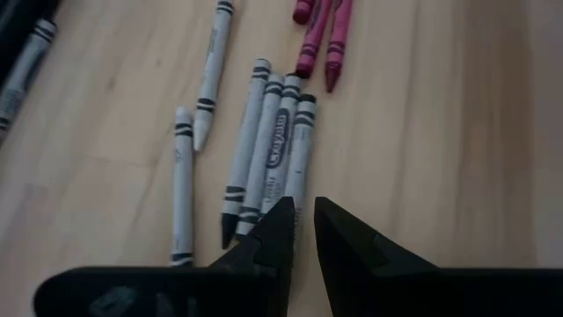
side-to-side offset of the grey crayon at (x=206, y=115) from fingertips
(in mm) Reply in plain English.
The sideways correction needed to align the end effector with the grey crayon at (x=206, y=115) is 48 mm left.

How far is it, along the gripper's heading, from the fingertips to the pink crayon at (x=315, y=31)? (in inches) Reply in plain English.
In the pointing direction, the distance still to close between the jaws and the pink crayon at (x=315, y=31) is 2.3 in.

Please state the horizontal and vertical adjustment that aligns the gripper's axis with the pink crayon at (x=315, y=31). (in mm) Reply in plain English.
Aligning the claw with the pink crayon at (x=315, y=31) in the gripper frame takes 6 mm right and 68 mm up.

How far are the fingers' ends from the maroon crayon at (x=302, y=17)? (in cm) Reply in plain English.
The distance from the fingertips to the maroon crayon at (x=302, y=17) is 10.2 cm.

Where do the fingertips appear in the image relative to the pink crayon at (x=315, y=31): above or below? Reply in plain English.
In the image, the fingertips are below the pink crayon at (x=315, y=31).

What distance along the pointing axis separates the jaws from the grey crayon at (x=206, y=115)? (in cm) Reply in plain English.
Along where the gripper points, the separation between its tips and the grey crayon at (x=206, y=115) is 4.0 cm.

